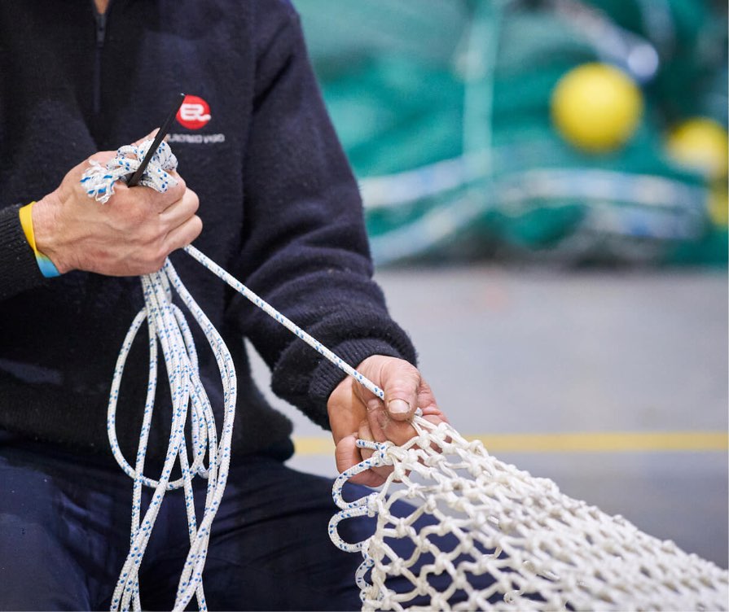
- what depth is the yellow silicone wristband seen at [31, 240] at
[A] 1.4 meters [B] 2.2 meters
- A
